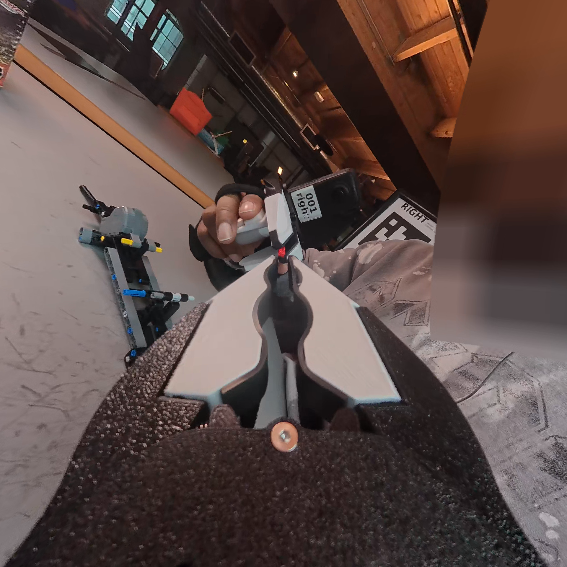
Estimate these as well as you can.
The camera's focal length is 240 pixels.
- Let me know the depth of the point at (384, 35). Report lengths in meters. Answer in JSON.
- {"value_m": 3.03}
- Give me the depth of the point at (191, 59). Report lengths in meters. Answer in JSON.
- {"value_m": 4.12}
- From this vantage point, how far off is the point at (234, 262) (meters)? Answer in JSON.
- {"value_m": 0.30}
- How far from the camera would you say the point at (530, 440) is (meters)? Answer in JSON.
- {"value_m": 0.18}
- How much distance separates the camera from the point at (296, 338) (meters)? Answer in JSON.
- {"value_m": 0.42}
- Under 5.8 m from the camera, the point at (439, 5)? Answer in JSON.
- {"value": true}
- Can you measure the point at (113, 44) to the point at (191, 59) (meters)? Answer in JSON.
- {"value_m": 1.46}
